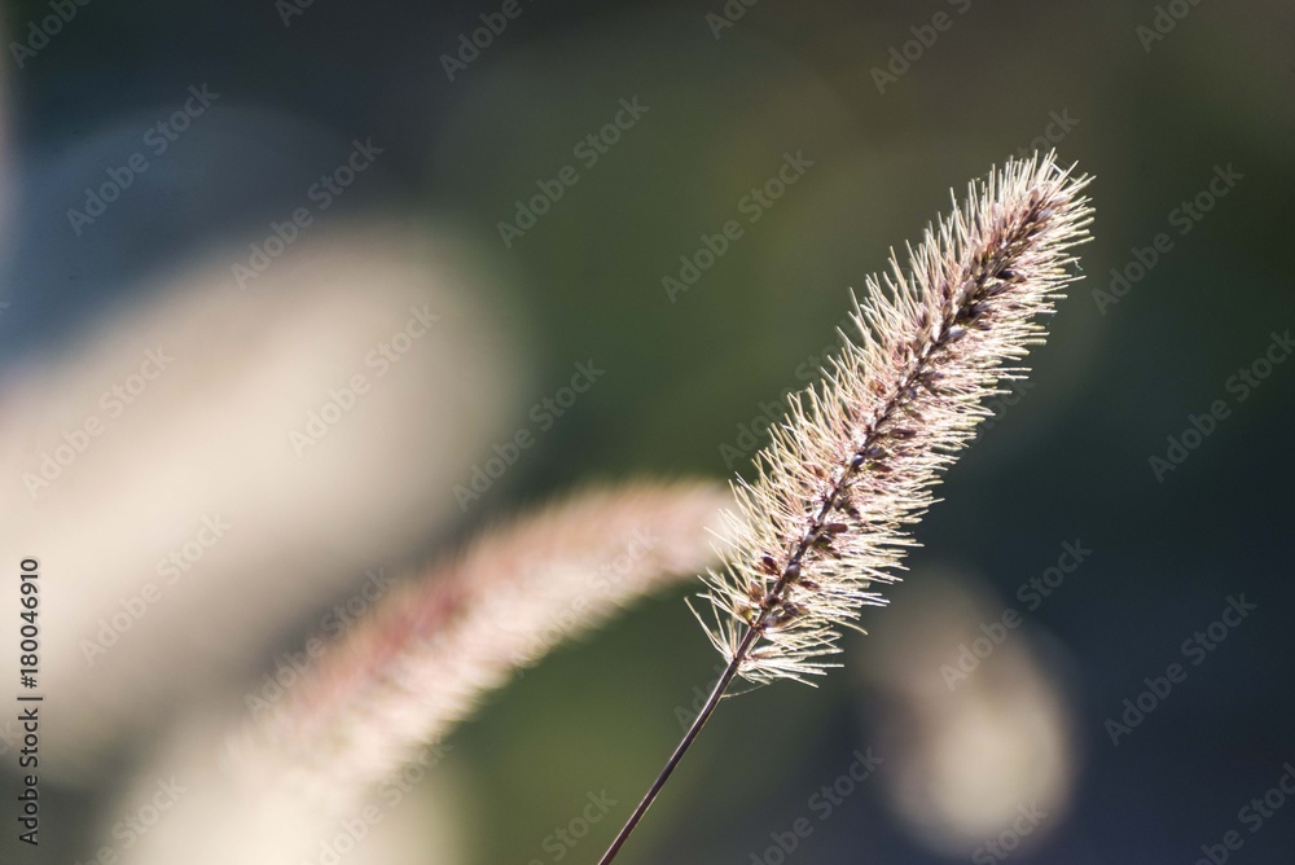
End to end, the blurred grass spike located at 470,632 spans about 68 mm.
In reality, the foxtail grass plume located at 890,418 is 16 mm wide.
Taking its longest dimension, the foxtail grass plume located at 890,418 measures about 63 mm.
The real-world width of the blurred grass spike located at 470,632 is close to 16 mm.
